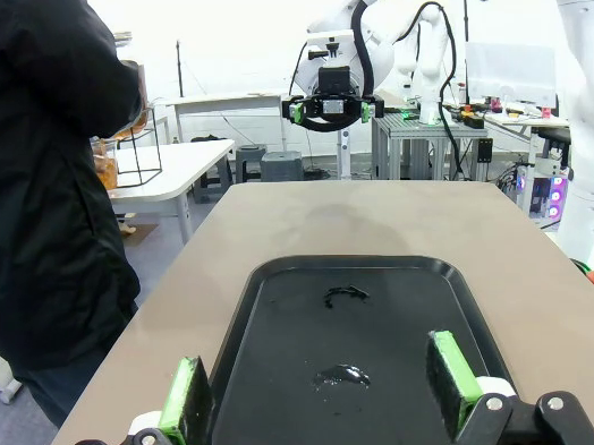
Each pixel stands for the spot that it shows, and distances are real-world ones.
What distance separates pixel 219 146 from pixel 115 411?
103.1 centimetres

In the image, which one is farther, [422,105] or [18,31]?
[422,105]

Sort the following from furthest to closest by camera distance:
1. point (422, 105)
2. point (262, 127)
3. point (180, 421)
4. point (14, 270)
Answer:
point (262, 127), point (422, 105), point (14, 270), point (180, 421)

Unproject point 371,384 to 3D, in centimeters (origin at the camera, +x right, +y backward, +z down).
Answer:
(6.6, -34.4, 14.5)

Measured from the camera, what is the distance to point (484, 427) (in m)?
0.080

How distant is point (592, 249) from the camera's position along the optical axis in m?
0.658

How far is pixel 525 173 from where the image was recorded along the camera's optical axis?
230.0cm

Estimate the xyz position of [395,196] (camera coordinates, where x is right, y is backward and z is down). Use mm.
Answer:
(191, -787, -51)

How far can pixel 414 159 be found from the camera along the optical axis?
8.242ft

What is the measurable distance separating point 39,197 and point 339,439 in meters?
0.391

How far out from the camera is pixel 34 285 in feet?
1.324

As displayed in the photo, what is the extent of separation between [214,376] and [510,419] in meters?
0.302

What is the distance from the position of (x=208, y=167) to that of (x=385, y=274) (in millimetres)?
694

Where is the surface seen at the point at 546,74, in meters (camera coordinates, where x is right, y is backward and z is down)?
(1.399, -1.906, -0.842)

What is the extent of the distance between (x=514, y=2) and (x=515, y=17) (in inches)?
4.67

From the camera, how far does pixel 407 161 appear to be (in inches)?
100.85

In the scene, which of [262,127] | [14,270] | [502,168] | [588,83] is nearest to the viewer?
[14,270]

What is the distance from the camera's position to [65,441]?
28.4 cm

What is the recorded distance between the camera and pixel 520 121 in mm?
2066

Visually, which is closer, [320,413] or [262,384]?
[320,413]

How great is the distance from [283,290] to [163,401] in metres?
0.211

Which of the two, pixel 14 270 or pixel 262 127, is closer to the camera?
pixel 14 270

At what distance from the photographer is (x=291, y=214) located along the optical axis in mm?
726
